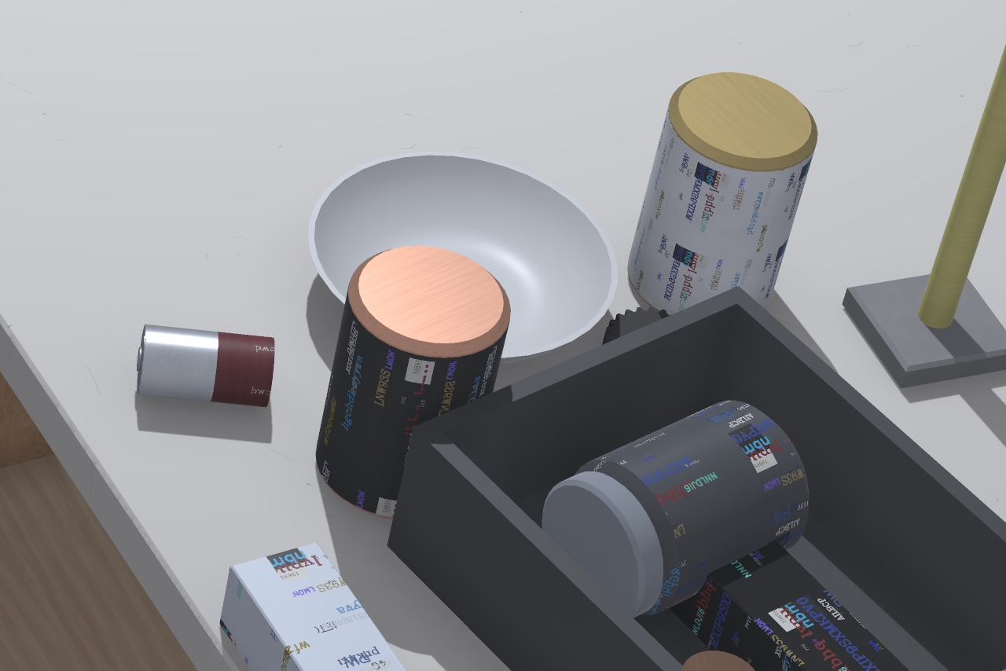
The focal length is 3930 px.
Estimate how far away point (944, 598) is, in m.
1.804
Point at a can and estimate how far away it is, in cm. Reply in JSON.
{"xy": [721, 192], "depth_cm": 188.8}
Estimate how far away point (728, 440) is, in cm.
177.3
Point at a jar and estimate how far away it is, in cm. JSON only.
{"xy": [681, 505], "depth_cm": 174.3}
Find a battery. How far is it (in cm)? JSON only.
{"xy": [205, 365], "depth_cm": 182.3}
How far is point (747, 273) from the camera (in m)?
1.925
